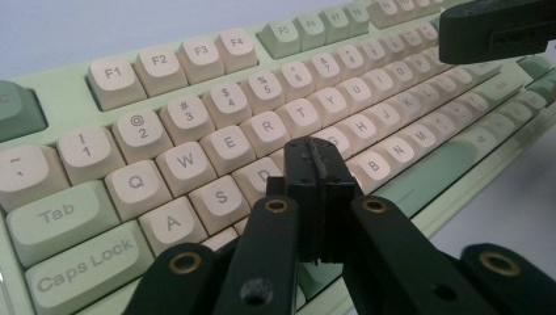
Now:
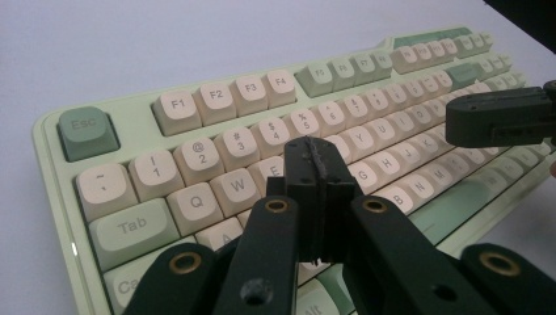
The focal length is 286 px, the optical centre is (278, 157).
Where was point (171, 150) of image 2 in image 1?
[108, 126]
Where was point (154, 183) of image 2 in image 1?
[83, 164]
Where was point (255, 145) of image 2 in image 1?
[206, 114]
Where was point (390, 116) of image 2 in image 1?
[366, 74]
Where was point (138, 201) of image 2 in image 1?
[69, 185]
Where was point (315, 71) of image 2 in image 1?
[278, 29]
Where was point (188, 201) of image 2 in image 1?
[125, 182]
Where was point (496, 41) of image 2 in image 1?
out of view
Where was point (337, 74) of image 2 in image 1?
[304, 30]
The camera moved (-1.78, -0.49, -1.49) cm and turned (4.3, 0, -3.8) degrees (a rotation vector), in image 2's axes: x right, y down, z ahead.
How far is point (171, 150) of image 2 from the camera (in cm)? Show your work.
Match in image 1: (108, 126)
Lens distortion: small
Without the rotation = (108, 126) rotated by (-4.3, 0, 3.8) degrees = (111, 136)
Parallax in x = 111 − 171 = -60 px
Pixels from centre = 111 − 278 = -167 px
Depth = (focal length × move right − pixels from centre × move ahead) / parallax = (286 × (-1.78) − (-167) × (-1.49)) / (-60) = (-509.08 − 248.83) / (-60) = -757.91 / (-60) = 12.6 cm
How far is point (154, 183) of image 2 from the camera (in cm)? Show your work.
Match in image 1: (83, 164)
Lens distortion: small
Without the rotation = (83, 164) rotated by (-4.3, 0, 3.8) degrees = (82, 173)
Parallax in x = 82 − 154 = -72 px
Pixels from centre = 82 − 278 = -196 px
Depth = (focal length × move right − pixels from centre × move ahead) / parallax = (286 × (-1.78) − (-196) × (-1.49)) / (-72) = (-509.08 − 292.04) / (-72) = -801.12 / (-72) = 11.1 cm
